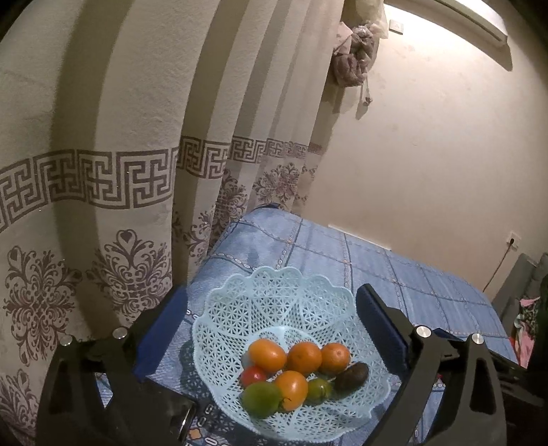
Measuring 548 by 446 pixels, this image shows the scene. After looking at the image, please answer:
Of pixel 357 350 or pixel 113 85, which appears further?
pixel 357 350

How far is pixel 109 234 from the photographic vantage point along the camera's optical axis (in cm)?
15.8

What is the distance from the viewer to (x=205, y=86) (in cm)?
22.6

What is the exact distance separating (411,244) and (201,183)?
1262 millimetres

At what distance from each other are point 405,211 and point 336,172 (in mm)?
461

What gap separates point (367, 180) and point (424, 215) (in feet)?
1.336

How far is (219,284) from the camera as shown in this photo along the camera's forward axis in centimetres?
30.3

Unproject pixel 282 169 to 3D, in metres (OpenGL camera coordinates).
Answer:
(0.030, 0.180, -0.724)

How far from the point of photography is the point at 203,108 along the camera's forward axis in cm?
23.8

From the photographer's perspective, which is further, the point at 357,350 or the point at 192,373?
the point at 357,350

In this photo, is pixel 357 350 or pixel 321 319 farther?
pixel 321 319

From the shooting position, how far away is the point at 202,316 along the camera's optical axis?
19.1 cm

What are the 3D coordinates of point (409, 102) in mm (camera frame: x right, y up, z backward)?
(737, 654, -885)

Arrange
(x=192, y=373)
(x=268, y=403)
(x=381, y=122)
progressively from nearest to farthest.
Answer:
(x=268, y=403) → (x=192, y=373) → (x=381, y=122)

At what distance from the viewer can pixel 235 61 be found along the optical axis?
221 millimetres

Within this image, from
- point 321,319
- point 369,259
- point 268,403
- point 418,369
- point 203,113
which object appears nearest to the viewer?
point 418,369

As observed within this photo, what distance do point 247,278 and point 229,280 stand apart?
0.089 feet

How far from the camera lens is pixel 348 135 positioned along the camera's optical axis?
1.061 metres

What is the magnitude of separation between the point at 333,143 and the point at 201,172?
997mm

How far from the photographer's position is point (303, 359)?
19.4 centimetres

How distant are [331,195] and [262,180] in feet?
2.153

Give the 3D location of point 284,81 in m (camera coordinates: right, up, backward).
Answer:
(0.024, 0.312, -0.411)

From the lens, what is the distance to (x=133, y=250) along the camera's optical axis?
177 millimetres
